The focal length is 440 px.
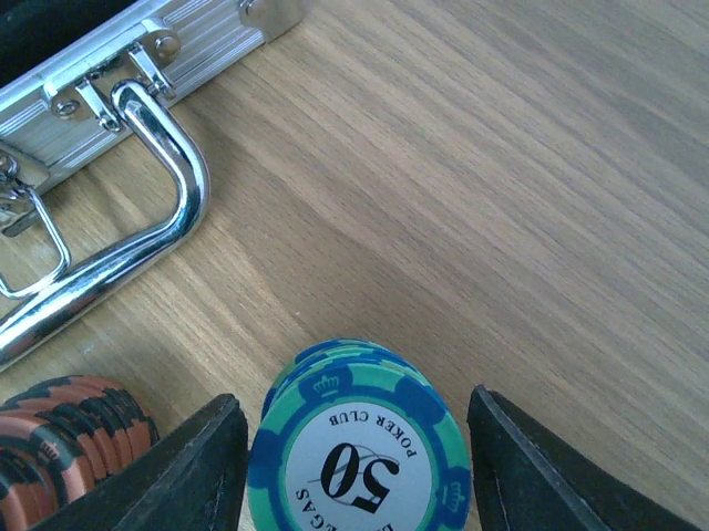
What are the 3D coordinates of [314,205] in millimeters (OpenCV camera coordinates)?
(-12, -18, 123)

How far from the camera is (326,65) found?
0.433 ft

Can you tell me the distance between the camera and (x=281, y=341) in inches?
4.57

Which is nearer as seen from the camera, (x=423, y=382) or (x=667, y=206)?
(x=423, y=382)

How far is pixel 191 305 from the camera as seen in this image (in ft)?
0.391

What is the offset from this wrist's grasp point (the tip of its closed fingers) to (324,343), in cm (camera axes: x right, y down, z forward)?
(-0.9, -1.4, 1.4)

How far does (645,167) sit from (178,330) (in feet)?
0.450

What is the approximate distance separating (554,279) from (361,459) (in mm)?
72

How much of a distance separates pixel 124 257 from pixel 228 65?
65 millimetres

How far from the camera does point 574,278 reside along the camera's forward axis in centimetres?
11.5

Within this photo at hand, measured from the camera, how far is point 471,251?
11.8 cm

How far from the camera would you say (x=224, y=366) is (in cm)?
11.5

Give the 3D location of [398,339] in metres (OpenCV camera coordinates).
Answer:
(0.011, 0.019, 0.115)

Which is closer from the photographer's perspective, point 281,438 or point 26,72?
point 281,438

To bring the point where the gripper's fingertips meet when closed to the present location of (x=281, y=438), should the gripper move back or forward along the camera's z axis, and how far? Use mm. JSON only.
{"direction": "back", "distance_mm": 18}

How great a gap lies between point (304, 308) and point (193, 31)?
78 mm

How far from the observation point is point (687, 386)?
0.356 ft

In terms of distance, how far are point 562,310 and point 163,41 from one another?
0.398 ft

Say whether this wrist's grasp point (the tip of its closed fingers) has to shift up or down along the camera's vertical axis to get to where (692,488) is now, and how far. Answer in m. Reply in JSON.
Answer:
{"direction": "down", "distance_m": 0.021}

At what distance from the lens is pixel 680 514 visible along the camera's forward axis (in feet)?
0.338

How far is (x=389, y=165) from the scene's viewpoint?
0.124 metres

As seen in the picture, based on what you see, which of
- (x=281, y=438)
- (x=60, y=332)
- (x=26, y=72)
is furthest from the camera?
(x=60, y=332)

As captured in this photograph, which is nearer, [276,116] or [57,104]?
[57,104]

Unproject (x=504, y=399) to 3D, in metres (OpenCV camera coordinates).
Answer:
(0.029, 0.026, 0.085)

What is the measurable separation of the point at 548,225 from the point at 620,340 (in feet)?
0.115

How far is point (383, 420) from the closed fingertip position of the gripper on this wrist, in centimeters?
1.9

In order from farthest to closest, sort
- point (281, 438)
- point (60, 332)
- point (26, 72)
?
point (60, 332) > point (26, 72) > point (281, 438)
